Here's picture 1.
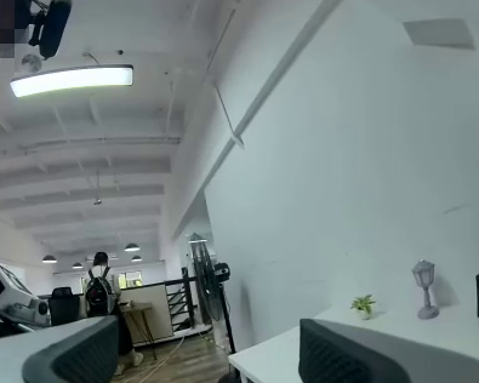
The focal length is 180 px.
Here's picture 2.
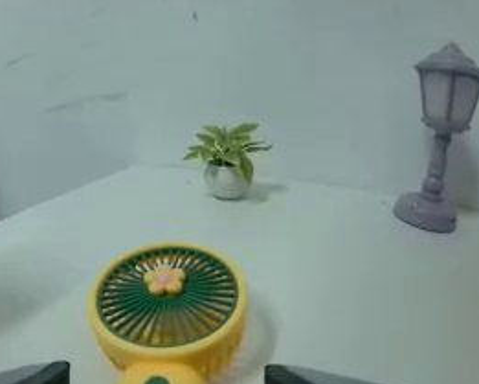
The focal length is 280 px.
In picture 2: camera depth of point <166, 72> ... 0.45 m.
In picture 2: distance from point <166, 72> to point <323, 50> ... 0.25 m.
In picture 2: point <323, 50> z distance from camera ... 0.36 m.
